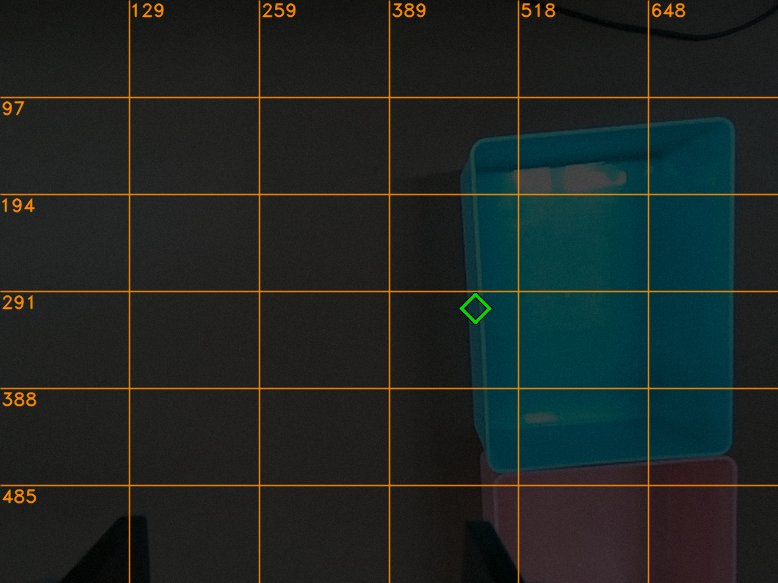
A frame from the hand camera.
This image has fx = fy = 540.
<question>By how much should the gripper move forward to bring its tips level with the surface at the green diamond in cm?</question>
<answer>about 39.5 centimeters</answer>
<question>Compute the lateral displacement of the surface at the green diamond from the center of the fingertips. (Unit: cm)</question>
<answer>14.7 centimeters right</answer>
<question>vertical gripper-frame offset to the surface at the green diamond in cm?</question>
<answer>4.3 centimeters up</answer>
